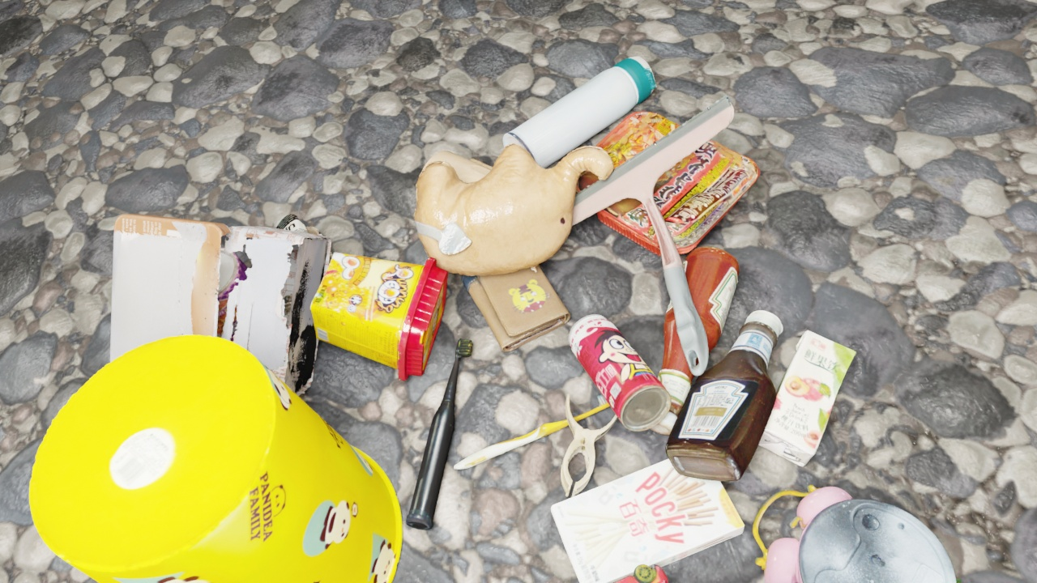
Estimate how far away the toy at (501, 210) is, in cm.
82.5
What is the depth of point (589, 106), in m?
0.95
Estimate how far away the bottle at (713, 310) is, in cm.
77.3
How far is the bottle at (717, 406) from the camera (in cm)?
71.4
